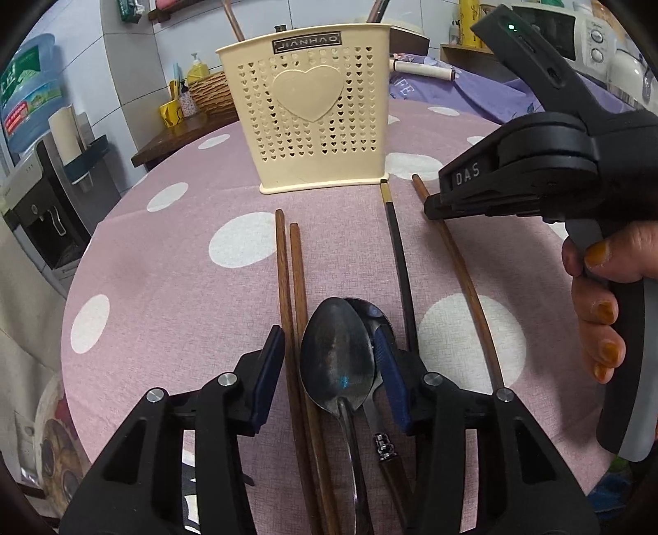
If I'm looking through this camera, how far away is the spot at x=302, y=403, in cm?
11.5
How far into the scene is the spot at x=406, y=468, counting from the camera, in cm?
8.5
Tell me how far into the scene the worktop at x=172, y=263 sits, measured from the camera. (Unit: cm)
19.6
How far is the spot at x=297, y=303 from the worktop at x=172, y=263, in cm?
13.1
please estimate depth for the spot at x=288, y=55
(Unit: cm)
14.4
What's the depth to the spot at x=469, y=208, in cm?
12.1
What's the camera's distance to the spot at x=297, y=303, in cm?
15.1
